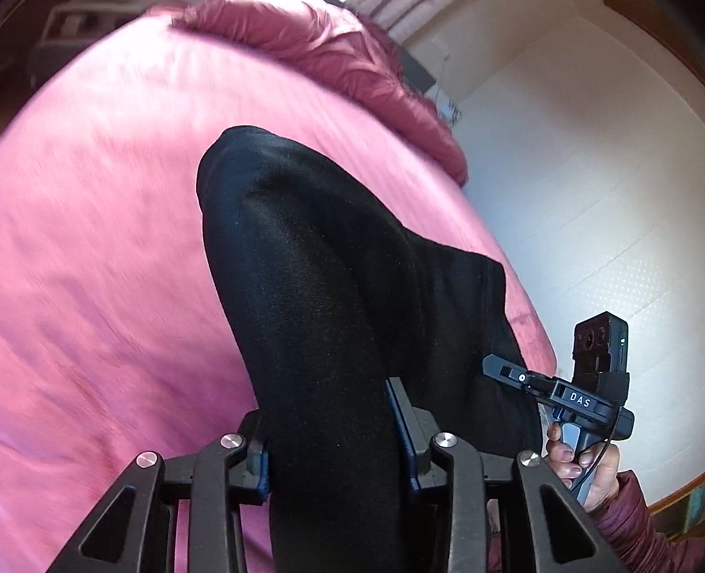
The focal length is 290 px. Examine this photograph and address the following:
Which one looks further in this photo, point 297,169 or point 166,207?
point 166,207

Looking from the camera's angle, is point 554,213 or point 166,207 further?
point 554,213

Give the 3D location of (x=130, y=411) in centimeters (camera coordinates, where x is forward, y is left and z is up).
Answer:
(11.4, 12.2, -6.6)

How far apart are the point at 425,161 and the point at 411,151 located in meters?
0.149

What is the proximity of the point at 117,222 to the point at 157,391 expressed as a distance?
13.4 centimetres

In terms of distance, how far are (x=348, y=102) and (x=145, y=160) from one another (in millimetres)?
873

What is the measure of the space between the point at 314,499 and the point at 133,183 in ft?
0.889

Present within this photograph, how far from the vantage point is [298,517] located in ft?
0.225

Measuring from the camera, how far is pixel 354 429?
0.089 meters

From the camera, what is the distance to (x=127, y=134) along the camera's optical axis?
0.695 feet

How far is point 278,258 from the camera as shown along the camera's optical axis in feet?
0.382

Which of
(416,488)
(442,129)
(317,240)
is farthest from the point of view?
(442,129)

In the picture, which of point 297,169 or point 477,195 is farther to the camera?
point 477,195

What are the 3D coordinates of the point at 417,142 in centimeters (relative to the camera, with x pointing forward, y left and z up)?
(123.6, -31.1, 68.1)

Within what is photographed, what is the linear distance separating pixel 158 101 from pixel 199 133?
96 mm

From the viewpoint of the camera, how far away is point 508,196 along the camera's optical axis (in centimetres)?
181.4

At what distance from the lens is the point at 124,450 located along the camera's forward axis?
3.91 inches

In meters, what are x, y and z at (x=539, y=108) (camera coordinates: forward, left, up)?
(1.667, -1.524, 1.458)

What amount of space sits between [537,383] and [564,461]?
0.116 meters

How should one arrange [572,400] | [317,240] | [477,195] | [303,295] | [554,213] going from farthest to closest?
1. [477,195]
2. [554,213]
3. [572,400]
4. [317,240]
5. [303,295]

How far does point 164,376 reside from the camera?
14.1 cm

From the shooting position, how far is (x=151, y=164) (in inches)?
8.53

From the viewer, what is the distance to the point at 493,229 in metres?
1.857
